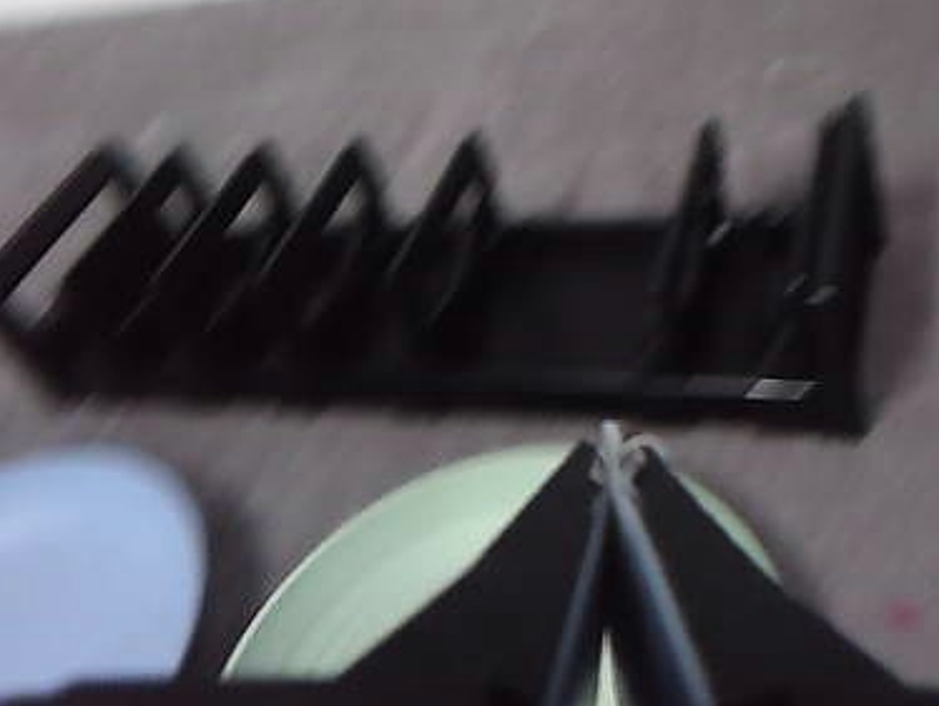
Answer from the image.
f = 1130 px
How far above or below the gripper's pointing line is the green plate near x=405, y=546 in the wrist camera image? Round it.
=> Move 0.19 meters down.
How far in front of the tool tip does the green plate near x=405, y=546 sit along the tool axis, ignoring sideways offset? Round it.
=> Approx. 0.25 meters.
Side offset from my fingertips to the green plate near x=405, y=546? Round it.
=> My estimate is 0.08 meters left.
